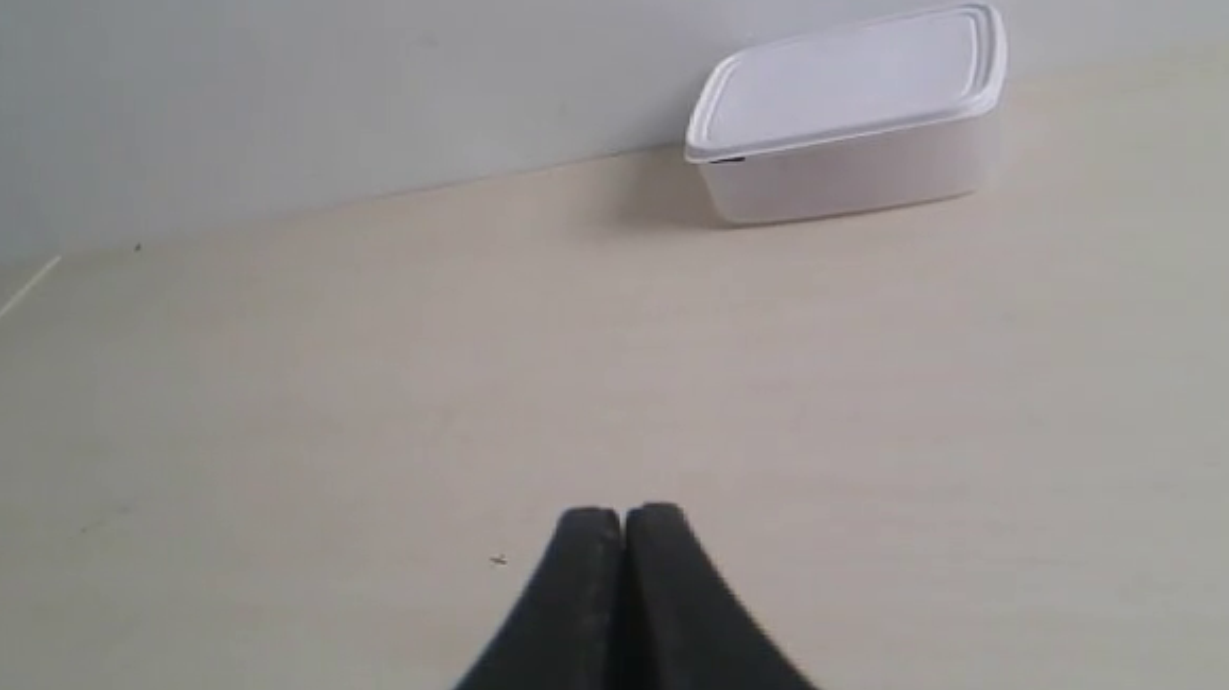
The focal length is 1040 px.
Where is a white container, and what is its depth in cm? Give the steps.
Pixel: (871, 115)
Edges: (686, 146), (998, 94)
Span in the image = sqrt((998 - 686)**2 + (146 - 94)**2) = 316 px
Physical span ~ 18.1 cm
Distance from the camera = focal length * physical span / span in the image = 1040 * 18.1 / 316 = 59.6 cm
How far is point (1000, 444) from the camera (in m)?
0.463
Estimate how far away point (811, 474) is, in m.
0.488
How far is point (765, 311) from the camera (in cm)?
59.6
